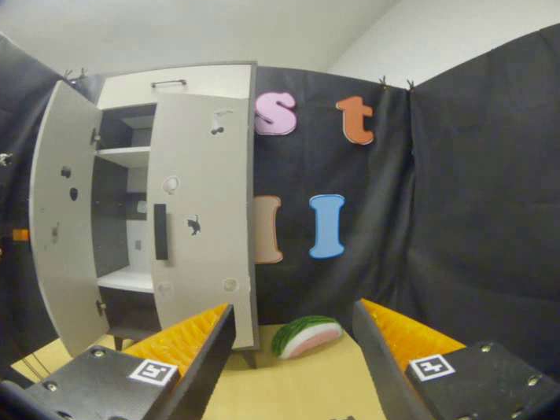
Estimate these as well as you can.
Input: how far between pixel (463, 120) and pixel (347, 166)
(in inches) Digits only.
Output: 23.9
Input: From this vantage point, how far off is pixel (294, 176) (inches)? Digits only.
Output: 41.5
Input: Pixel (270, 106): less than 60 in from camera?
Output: yes
